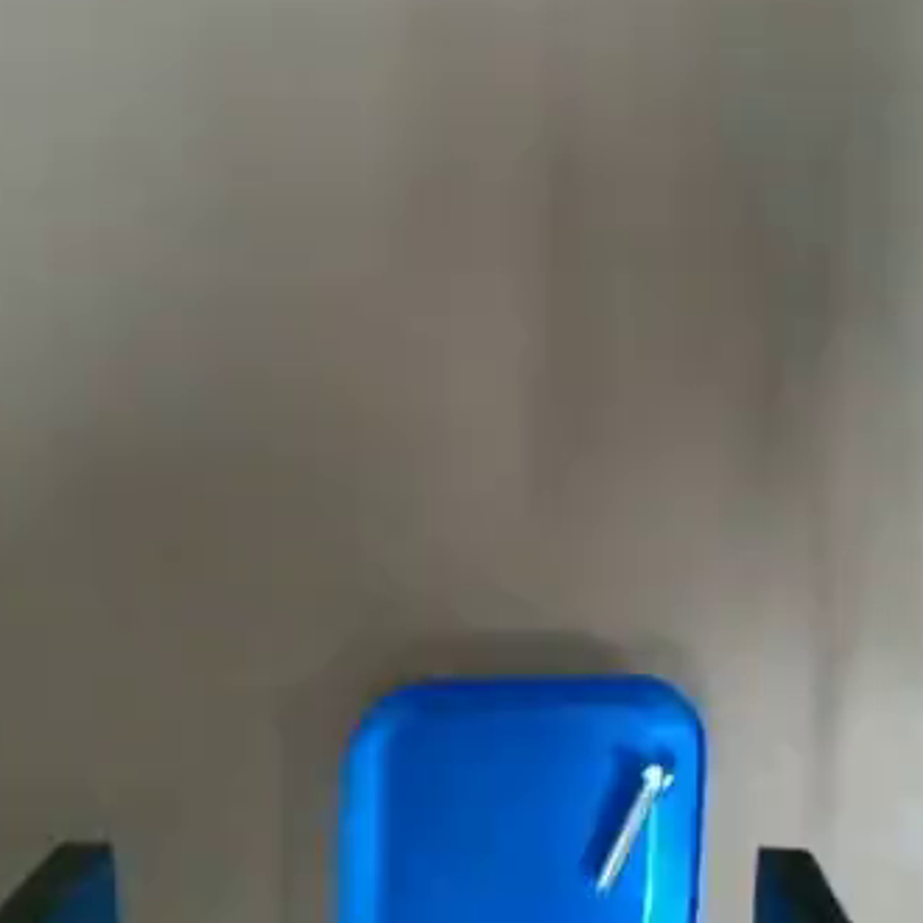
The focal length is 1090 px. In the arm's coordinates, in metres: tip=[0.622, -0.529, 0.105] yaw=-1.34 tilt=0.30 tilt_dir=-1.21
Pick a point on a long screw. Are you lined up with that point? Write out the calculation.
Long screw: at (633, 826)
Where the gripper would land: (342, 692)
Error right in the picture: about 0.066 m
Error up in the picture: about -0.034 m
Picture right, in the arm's axes = (cos(yaw), sin(yaw)) = (cos(-1.34), sin(-1.34)) = (0.229, -0.973)
Picture up, in the arm's axes = (-sin(yaw), cos(yaw)) = (0.973, 0.229)
Move = error right * picture right + error up * picture up = 0.066 * (0.229, -0.973) + (-0.034) * (0.973, 0.229) = (-0.018, -0.072) m
New position = tip + move = (0.622, -0.529) + (-0.018, -0.072) = (0.604, -0.601) m
Length of the move = sqrt((-0.018)^2 + (-0.072)^2) = 0.074 m
Lined up (within 0.02 m)? 0.074 >= 0.02, so no
